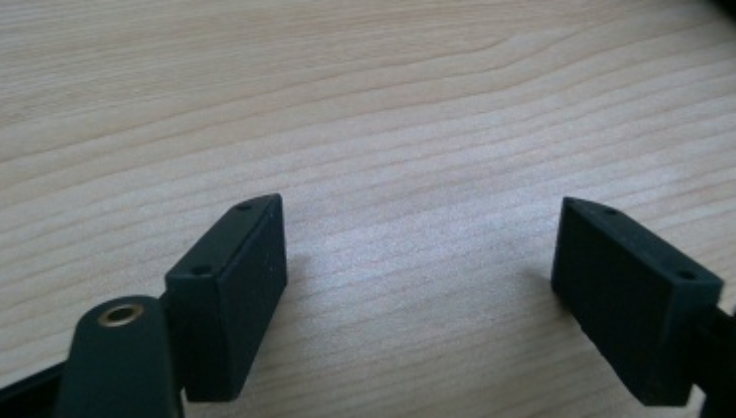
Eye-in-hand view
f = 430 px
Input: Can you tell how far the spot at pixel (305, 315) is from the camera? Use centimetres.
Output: Relative to the camera, the spot at pixel (305, 315) sits at a depth of 11.0 centimetres.
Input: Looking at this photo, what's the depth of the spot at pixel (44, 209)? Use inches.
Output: Relative to the camera, the spot at pixel (44, 209) sits at a depth of 4.9 inches.
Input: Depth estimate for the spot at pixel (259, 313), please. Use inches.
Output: The spot at pixel (259, 313) sits 3.2 inches from the camera.
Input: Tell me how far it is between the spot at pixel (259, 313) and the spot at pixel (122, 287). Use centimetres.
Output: Going straight from the spot at pixel (259, 313) to the spot at pixel (122, 287) covers 5.5 centimetres.
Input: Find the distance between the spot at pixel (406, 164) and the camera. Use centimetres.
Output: Relative to the camera, the spot at pixel (406, 164) sits at a depth of 13.0 centimetres.
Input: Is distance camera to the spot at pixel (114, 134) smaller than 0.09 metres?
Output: No.
